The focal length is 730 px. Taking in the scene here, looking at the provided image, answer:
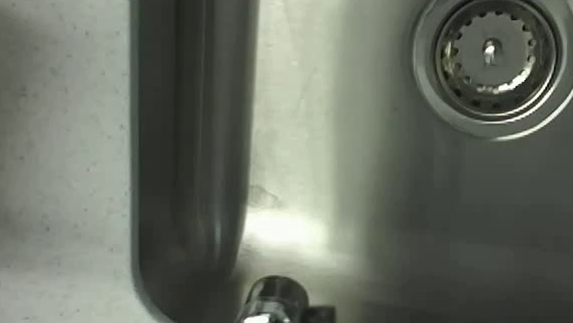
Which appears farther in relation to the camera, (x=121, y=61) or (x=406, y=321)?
(x=406, y=321)

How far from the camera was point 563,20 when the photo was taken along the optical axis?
478 millimetres

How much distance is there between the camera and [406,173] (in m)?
0.527

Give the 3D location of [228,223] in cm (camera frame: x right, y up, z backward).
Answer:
(-4.1, -4.5, -54.0)

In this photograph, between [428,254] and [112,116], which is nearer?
[112,116]

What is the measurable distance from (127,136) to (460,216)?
0.250m

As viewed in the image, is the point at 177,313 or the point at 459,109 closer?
the point at 177,313

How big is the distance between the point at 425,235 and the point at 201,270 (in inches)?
6.40

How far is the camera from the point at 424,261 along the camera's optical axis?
533mm

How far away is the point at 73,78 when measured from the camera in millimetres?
390

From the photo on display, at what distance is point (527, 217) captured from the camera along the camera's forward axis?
1.690ft

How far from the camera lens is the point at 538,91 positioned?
0.496m

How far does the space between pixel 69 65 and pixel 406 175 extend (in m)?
0.243

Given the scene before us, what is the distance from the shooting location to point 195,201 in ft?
1.720

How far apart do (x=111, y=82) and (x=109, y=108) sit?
0.014m

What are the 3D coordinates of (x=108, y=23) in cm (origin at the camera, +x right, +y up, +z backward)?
(-8.3, 6.5, -37.6)

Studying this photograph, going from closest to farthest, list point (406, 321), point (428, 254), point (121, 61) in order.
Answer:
1. point (121, 61)
2. point (406, 321)
3. point (428, 254)

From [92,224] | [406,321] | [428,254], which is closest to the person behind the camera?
[92,224]

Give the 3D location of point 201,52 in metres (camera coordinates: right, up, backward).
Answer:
(-0.052, 0.068, -0.492)

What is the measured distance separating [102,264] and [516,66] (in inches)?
11.66

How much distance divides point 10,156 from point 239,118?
0.158 metres

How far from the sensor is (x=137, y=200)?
0.414 m

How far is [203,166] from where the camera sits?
519mm
